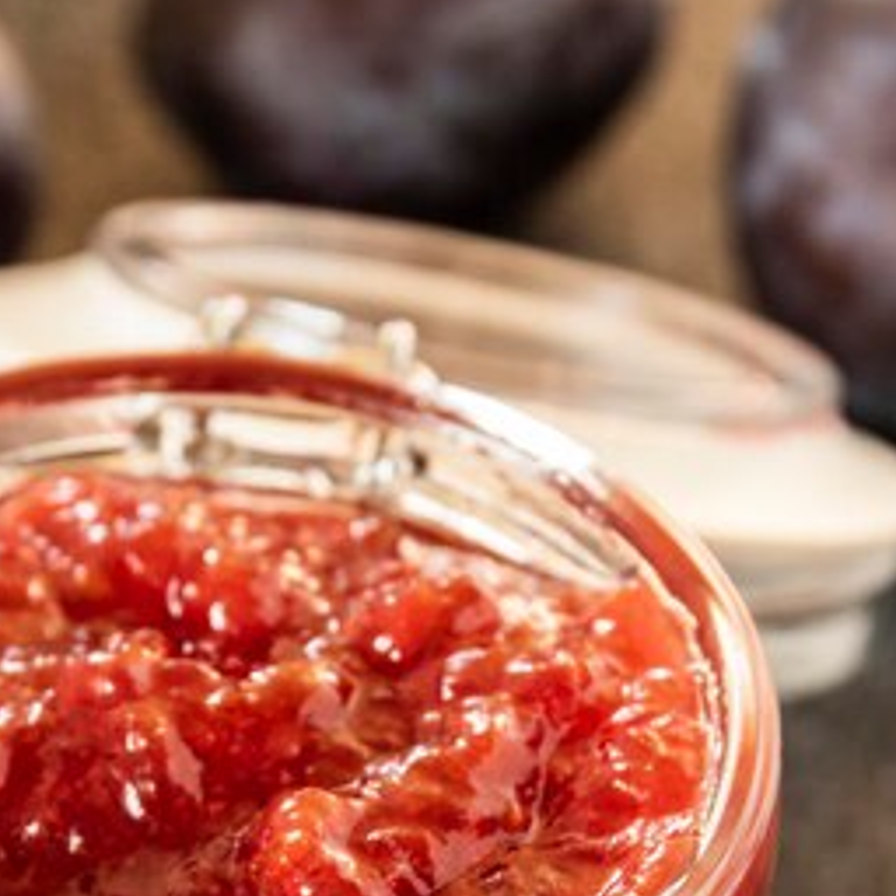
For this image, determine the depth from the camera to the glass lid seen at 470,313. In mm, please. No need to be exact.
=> 577mm
